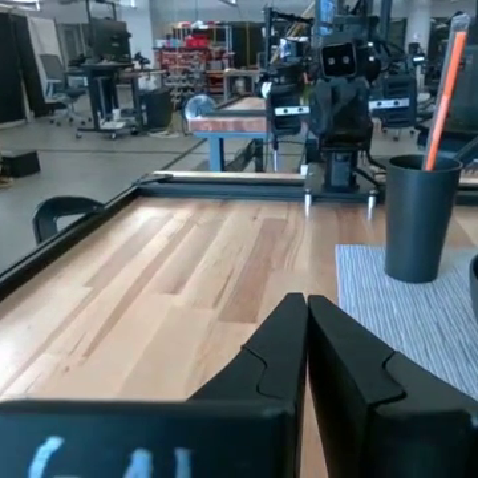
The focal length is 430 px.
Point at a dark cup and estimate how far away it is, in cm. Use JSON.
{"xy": [420, 190], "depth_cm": 43.3}
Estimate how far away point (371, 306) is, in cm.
44.2
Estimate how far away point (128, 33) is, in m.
4.805
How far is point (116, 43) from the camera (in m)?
4.824
